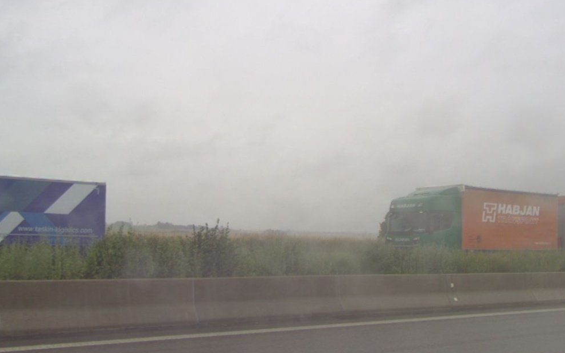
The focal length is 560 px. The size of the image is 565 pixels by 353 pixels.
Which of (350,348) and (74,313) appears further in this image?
(74,313)

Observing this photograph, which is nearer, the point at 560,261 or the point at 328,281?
the point at 328,281

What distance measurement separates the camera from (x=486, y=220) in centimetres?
2718

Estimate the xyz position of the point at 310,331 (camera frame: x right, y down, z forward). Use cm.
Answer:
(46, 252, 944)

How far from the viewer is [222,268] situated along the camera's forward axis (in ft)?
37.5

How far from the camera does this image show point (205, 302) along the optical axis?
1051 cm

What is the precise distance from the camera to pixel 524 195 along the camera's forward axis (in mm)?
28990

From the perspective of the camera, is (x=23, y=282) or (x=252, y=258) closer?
(x=23, y=282)

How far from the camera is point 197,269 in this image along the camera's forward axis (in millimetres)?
11013

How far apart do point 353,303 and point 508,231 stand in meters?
18.2

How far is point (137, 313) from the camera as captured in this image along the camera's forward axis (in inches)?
378

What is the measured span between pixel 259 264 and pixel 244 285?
0.92 meters

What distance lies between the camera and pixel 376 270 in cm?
1333

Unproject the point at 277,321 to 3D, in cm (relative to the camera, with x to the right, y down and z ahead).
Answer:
(-10, 275, 1098)

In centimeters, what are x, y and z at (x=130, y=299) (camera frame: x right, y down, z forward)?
(-270, 209, 966)

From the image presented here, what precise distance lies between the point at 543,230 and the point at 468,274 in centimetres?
1717

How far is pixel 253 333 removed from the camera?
8891mm

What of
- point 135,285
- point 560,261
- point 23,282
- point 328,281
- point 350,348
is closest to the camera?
point 350,348

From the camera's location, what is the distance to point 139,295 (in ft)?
31.8

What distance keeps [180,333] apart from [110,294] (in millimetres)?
1683

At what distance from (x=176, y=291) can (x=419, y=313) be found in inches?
205

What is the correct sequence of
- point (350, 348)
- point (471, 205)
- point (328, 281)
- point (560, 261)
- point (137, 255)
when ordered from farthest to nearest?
1. point (471, 205)
2. point (560, 261)
3. point (328, 281)
4. point (137, 255)
5. point (350, 348)

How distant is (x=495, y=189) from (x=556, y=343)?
1995cm
